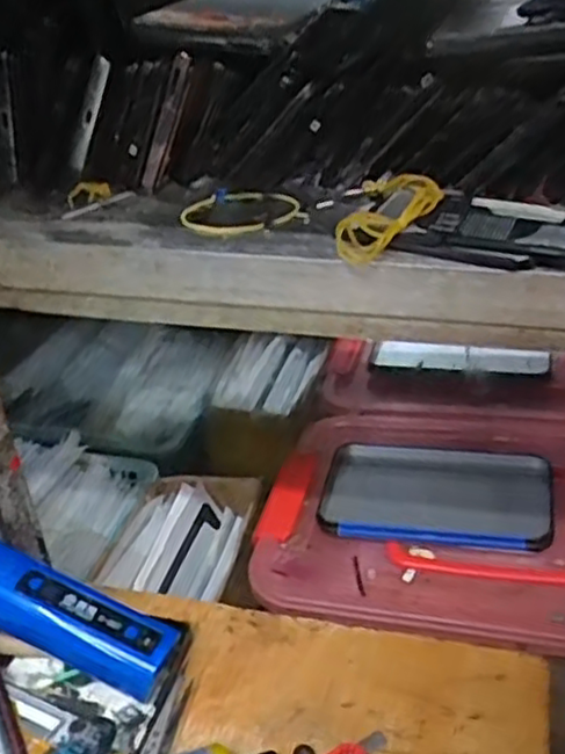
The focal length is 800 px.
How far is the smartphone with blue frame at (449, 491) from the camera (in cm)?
59.0
